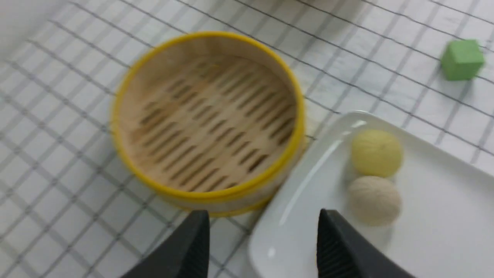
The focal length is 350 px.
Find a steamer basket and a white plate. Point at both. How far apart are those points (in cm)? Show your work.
Steamer basket: at (231, 204), depth ~ 36.9 cm
White plate: at (444, 239), depth ~ 35.6 cm
Gap in the image plane ~ 21.9 cm
Depth gap = 36.9 - 35.6 = 1.3 cm
Straight-line distance = sqrt(gap in the image plane**2 + depth gap**2) = sqrt(21.9**2 + 1.3**2) = 21.9 cm
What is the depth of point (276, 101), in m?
0.423
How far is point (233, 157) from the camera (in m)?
0.398
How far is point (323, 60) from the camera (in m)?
0.488
